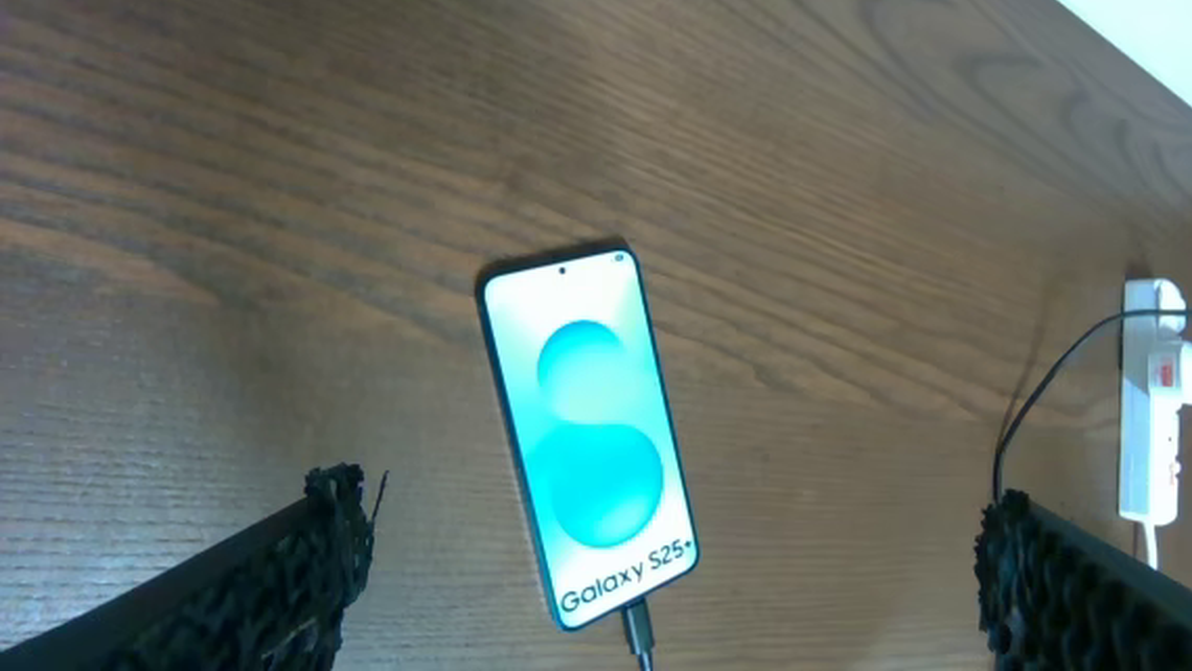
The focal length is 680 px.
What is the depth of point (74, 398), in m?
0.210
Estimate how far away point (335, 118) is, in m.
0.255
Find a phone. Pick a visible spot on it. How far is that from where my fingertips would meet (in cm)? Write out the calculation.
Where the fingertips would meet: pixel (667, 536), depth ≈ 9.5 cm
Phone: pixel (565, 312), depth ≈ 29.3 cm
Forward = object depth − fingertip depth = 29.3 − 9.5 = 19.8 cm
Right of the fingertips ≈ -4.6 cm
Down from the fingertips ≈ -2.7 cm
Total distance = √(forward² + right² + down²) = √(19.8² + (-4.6)² + (-2.7)²) = 20.5 cm
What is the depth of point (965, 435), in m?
0.457
